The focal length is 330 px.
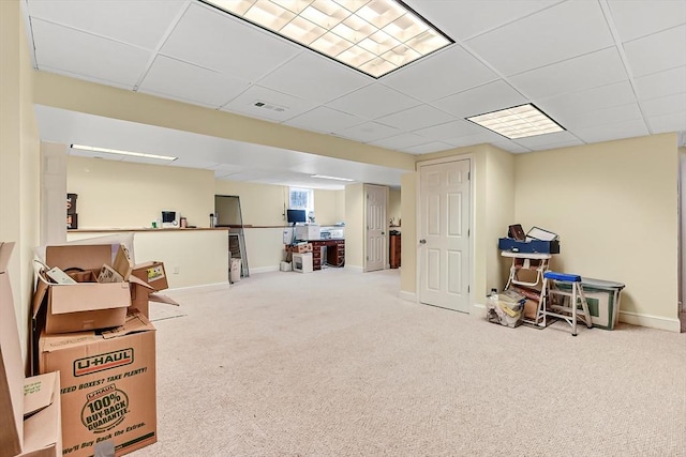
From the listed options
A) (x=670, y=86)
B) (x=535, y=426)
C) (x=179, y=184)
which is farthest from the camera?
(x=179, y=184)

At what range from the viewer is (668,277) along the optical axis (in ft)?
12.9

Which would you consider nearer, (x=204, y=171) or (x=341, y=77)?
(x=341, y=77)

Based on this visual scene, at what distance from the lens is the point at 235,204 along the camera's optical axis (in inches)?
319

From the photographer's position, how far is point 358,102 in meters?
2.94

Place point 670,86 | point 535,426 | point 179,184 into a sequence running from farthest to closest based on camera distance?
point 179,184, point 670,86, point 535,426

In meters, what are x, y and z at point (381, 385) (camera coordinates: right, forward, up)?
(0.30, 2.62, -1.24)

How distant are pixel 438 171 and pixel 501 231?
1247 millimetres

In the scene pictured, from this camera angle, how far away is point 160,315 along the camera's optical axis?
14.9 feet

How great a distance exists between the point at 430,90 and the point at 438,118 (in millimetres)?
751

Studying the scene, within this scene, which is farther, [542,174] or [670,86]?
[542,174]

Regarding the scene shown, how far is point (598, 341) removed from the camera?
357 cm

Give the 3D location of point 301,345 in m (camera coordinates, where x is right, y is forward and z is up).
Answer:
(-0.43, 3.48, -1.22)

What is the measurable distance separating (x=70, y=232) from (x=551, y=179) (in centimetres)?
703

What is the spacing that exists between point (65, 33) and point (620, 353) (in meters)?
5.04

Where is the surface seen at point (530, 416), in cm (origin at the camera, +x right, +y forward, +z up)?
(124, 221, -125)

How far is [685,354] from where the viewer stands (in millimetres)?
3219

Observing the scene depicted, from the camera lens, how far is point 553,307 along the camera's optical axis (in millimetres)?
4297

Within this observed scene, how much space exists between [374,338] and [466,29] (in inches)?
117

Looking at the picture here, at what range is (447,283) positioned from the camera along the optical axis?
4.91 m

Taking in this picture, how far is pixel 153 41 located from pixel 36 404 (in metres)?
1.88

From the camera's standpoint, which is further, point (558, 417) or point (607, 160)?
point (607, 160)

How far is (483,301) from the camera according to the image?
453 centimetres
